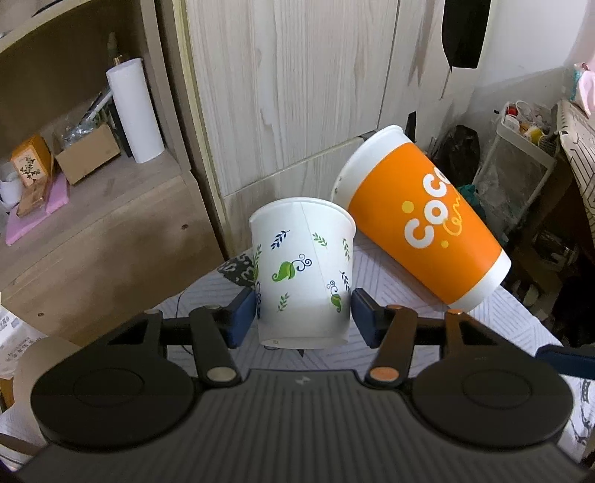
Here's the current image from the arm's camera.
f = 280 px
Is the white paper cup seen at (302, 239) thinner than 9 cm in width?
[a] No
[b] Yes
b
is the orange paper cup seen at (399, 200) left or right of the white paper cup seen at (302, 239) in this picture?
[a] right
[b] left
a
